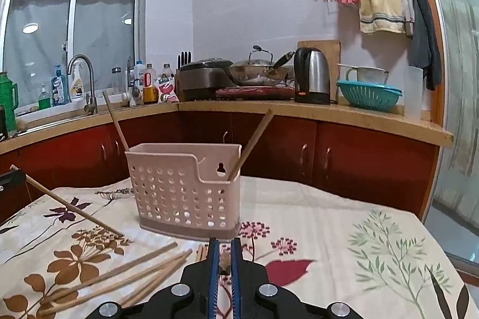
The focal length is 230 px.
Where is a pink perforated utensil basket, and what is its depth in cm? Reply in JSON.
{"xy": [183, 190], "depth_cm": 34.6}
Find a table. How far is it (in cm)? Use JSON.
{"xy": [337, 231], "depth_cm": 37.3}
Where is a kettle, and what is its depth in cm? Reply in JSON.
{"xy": [313, 75], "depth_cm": 74.1}
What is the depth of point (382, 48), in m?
0.772
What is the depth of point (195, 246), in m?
0.359
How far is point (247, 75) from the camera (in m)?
0.983
